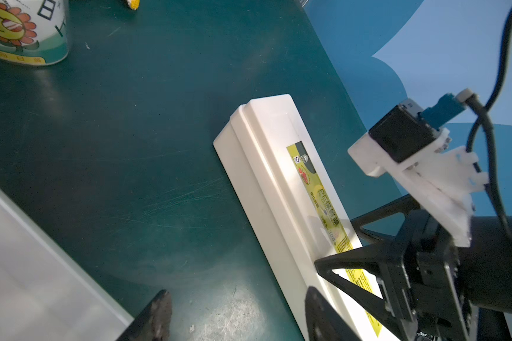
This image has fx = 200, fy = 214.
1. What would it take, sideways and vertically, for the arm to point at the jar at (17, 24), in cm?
16.3 cm to the left, 11.7 cm up
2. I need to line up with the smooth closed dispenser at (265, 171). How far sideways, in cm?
2.9 cm to the right
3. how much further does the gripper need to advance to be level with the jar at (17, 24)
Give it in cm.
11.7 cm
